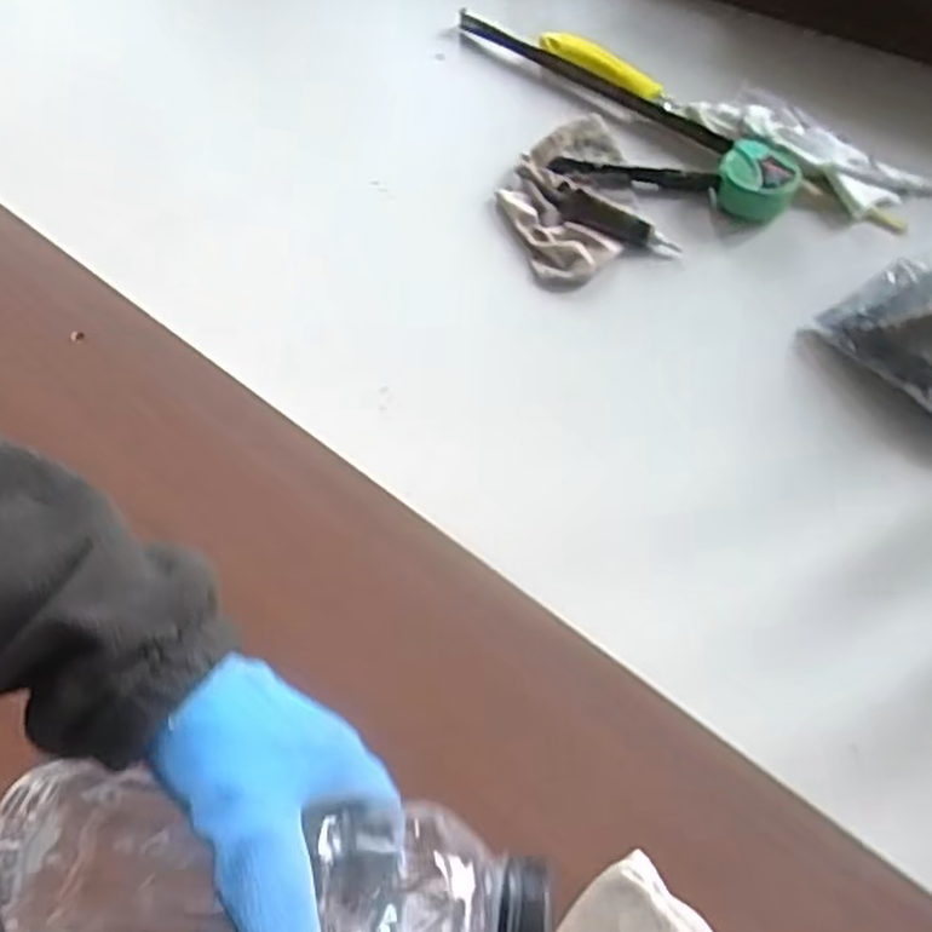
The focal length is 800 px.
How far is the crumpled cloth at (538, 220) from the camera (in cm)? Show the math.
Edge pixels: (566, 122), (566, 289)
Real size ≈ 14.6 cm
Apparent size = 289 − 122 = 167 px
Depth = focal length × real size ÷ apparent size = 800 × 14.6 ÷ 167 = 69.9 cm
